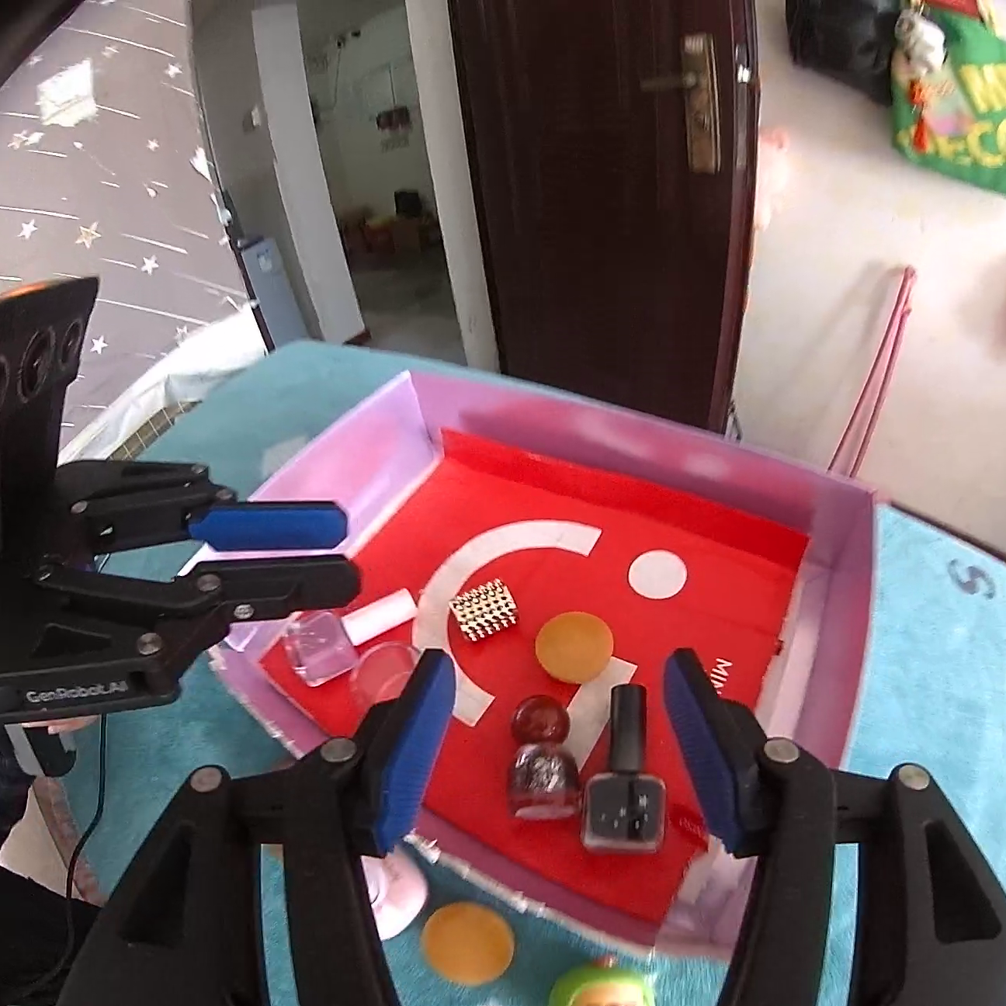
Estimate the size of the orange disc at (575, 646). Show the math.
Physical size: about 3.7 cm
Edge pixels: (540, 629), (607, 663)
Apparent size = sqrt((607 - 540)^2 + (663 - 629)^2) = 75 px
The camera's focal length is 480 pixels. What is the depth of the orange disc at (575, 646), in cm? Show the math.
Depth = focal length * physical size / apparent size = 480 * 3.7 / 75 = 23.7 cm
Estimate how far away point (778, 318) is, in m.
0.99
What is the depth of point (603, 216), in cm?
81.6
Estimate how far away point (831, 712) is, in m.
0.16
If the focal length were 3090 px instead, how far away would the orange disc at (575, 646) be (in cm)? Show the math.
Depth = focal length * physical size / apparent size = 3090 * 3.7 / 75 = 152.4 cm
